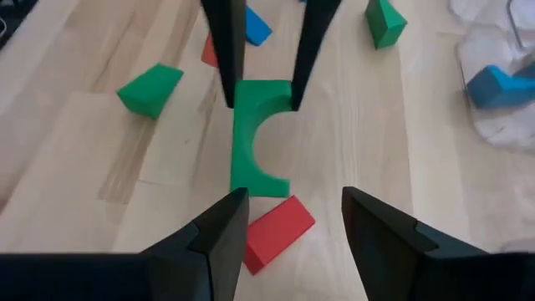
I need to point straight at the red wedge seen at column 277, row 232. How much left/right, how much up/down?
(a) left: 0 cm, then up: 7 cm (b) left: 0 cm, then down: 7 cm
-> b
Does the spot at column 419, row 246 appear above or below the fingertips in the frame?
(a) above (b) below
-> b
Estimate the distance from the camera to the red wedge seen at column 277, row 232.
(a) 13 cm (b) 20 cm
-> b
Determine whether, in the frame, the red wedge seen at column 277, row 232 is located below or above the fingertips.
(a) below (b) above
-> a
